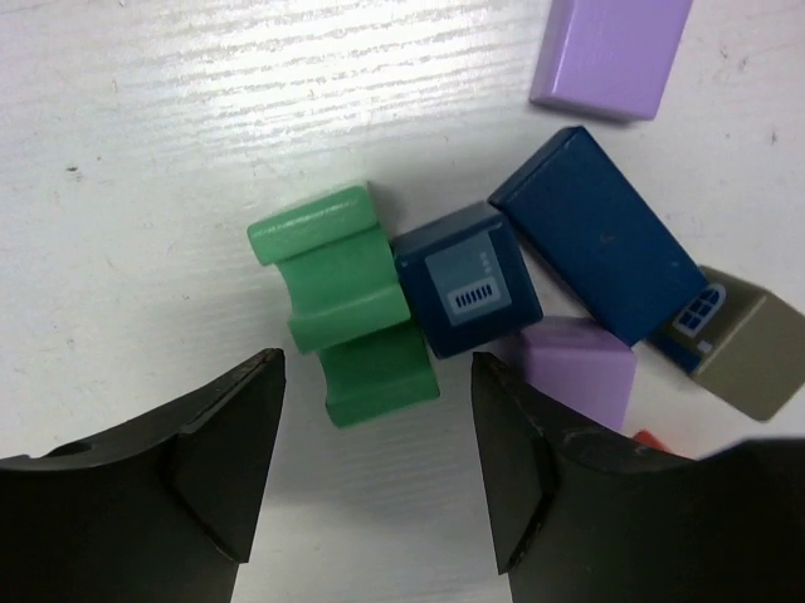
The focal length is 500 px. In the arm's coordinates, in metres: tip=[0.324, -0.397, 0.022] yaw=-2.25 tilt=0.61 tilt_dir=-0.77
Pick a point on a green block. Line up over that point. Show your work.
Green block: pixel (379, 373)
Spot straight below the gripper: (375, 361)
Error right in the image ≈ 0.001 m
Error up in the image ≈ 0.003 m
Image right, in the arm's axes = (cos(yaw), sin(yaw)) = (cos(-2.25), sin(-2.25)) = (-0.628, -0.778)
Image up, in the arm's axes = (-sin(yaw), cos(yaw)) = (0.778, -0.628)
Move = error right * image right + error up * image up = 0.001 * (-0.628, -0.778) + 0.003 * (0.778, -0.628) = (0.002, -0.003) m
Goal = tip + move = (0.324, -0.397) + (0.002, -0.003) = (0.326, -0.400) m
Distance to move = sqrt(0.002^2 + (-0.003)^2) = 0.004 m
Lined up before the move (within 0.02 m)? 0.004 < 0.02, so yes
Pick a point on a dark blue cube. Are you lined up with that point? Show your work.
Dark blue cube: pixel (466, 282)
Spot straight below the gripper: (375, 361)
Error right in the image ≈ 0.022 m
Error up in the image ≈ 0.030 m
Image right, in the arm's axes = (cos(yaw), sin(yaw)) = (cos(-2.25), sin(-2.25)) = (-0.628, -0.778)
Image up, in the arm's axes = (-sin(yaw), cos(yaw)) = (0.778, -0.628)
Move = error right * image right + error up * image up = 0.022 * (-0.628, -0.778) + 0.030 * (0.778, -0.628) = (0.010, -0.036) m
Goal = tip + move = (0.324, -0.397) + (0.010, -0.036) = (0.334, -0.433) m
Distance to move = sqrt(0.010^2 + (-0.036)^2) = 0.037 m
Lined up (within 0.02 m)? 0.037 >= 0.02, so no
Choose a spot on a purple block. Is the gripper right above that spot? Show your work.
Purple block: pixel (608, 53)
Spot straight below the gripper: (375, 361)
Error right in the image ≈ 0.057 m
Error up in the image ≈ 0.083 m
Image right, in the arm's axes = (cos(yaw), sin(yaw)) = (cos(-2.25), sin(-2.25)) = (-0.628, -0.778)
Image up, in the arm's axes = (-sin(yaw), cos(yaw)) = (0.778, -0.628)
Move = error right * image right + error up * image up = 0.057 * (-0.628, -0.778) + 0.083 * (0.778, -0.628) = (0.029, -0.096) m
Goal = tip + move = (0.324, -0.397) + (0.029, -0.096) = (0.353, -0.493) m
Distance to move = sqrt(0.029^2 + (-0.096)^2) = 0.100 m
Lined up (within 0.02 m)? 0.100 >= 0.02, so no
